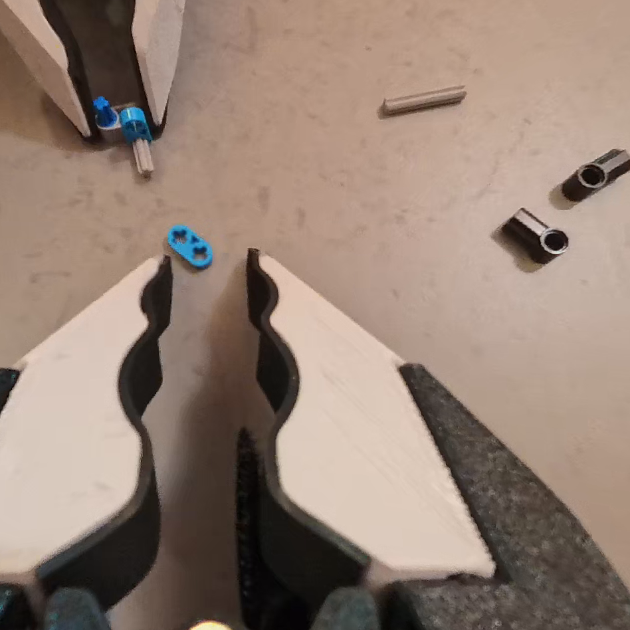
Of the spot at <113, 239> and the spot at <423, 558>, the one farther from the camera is the spot at <113, 239>.
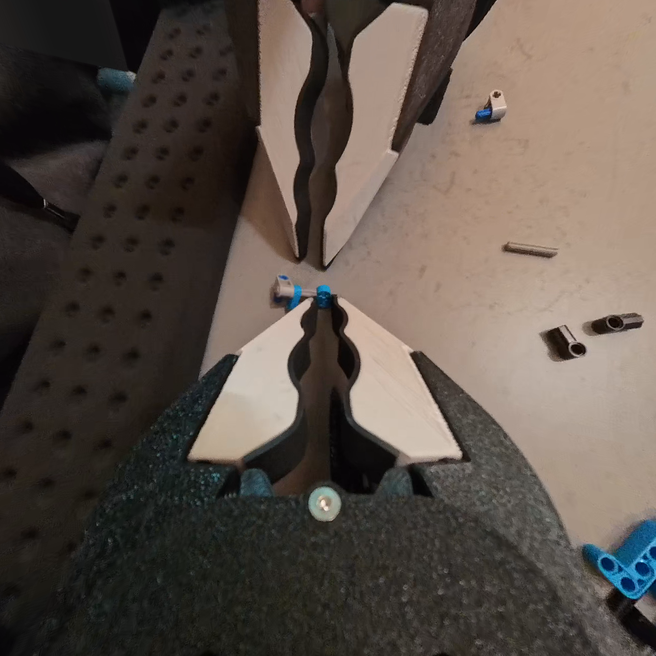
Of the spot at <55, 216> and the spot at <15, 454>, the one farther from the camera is the spot at <55, 216>.
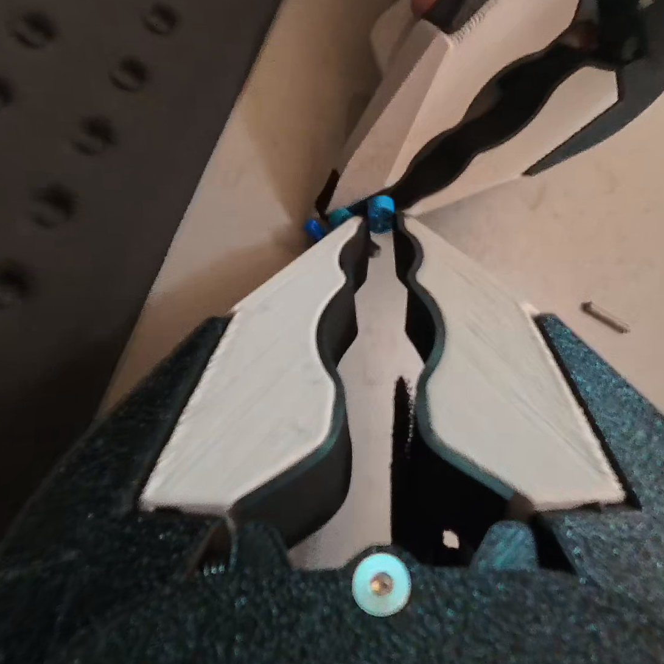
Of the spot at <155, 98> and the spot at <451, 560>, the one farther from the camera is the spot at <451, 560>.
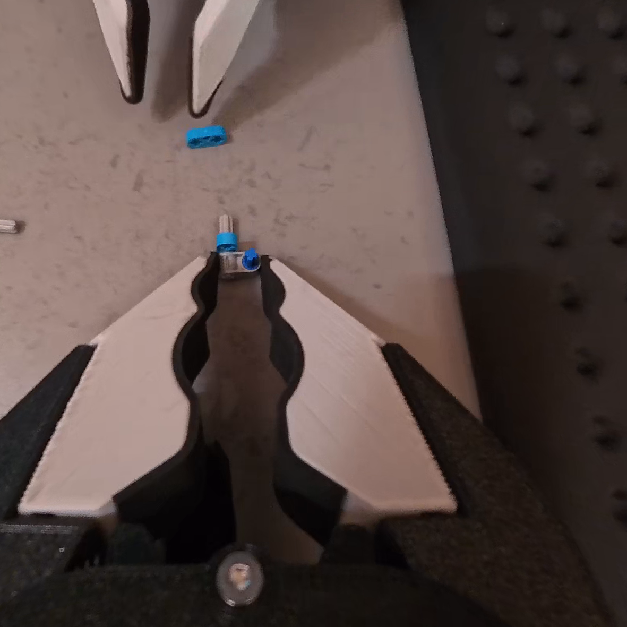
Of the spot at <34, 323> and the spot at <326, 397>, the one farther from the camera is the spot at <34, 323>.
